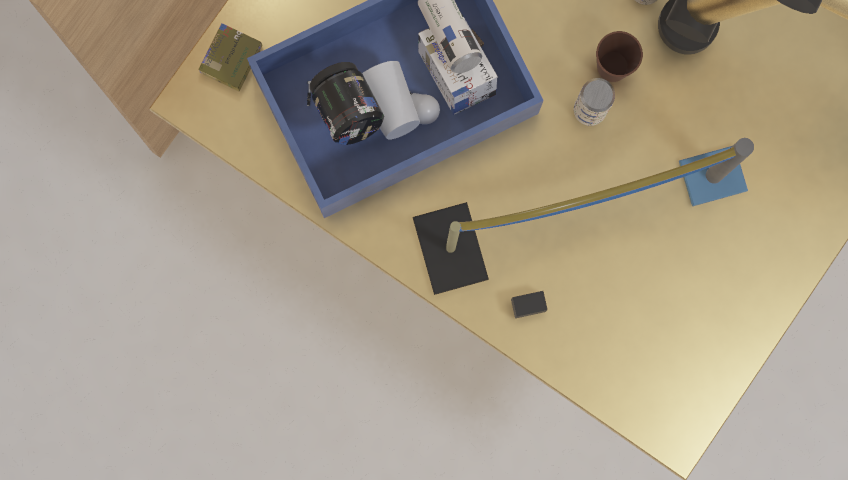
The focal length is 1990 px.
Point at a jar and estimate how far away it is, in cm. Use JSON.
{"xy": [346, 103], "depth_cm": 299.6}
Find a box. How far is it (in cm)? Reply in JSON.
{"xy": [229, 57], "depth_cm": 315.2}
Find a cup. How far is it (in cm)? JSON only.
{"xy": [618, 56], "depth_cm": 318.4}
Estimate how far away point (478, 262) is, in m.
3.134
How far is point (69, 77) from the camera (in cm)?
399.0
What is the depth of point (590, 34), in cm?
319.1
